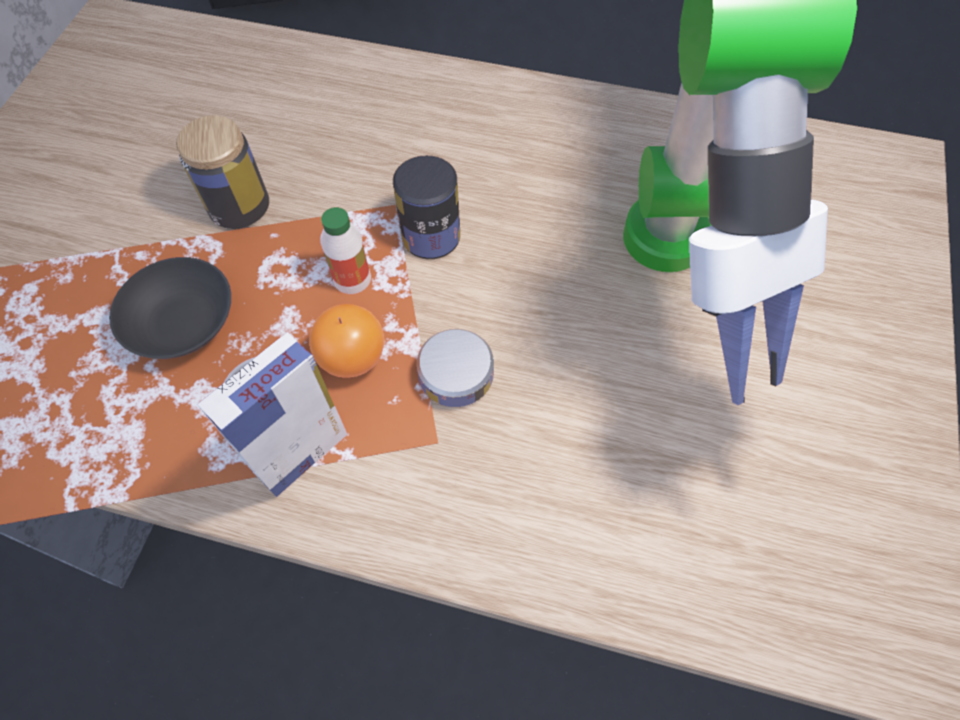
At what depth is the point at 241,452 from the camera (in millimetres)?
647

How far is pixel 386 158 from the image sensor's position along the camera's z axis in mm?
984

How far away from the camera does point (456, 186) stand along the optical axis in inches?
32.41

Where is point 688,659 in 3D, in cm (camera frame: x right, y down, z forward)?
(19.5, 28.0, 67.9)

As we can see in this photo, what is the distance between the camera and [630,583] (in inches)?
28.06

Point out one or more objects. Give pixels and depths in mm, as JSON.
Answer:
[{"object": "box", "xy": [277, 414], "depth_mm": 652}]

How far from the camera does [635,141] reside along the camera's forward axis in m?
0.99

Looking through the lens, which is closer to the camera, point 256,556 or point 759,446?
point 759,446

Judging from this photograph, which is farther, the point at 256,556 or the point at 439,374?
the point at 256,556

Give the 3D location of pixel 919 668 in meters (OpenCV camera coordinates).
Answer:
(0.407, 0.286, 0.673)

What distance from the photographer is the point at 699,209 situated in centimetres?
80.1

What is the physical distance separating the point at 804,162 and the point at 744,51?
3.54 inches

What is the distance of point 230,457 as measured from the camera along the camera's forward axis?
30.67 inches

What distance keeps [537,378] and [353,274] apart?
245 millimetres

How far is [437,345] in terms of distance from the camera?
31.57 inches

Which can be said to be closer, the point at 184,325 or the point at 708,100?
the point at 708,100

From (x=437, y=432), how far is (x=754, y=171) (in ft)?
1.42

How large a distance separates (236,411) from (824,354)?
0.64 metres
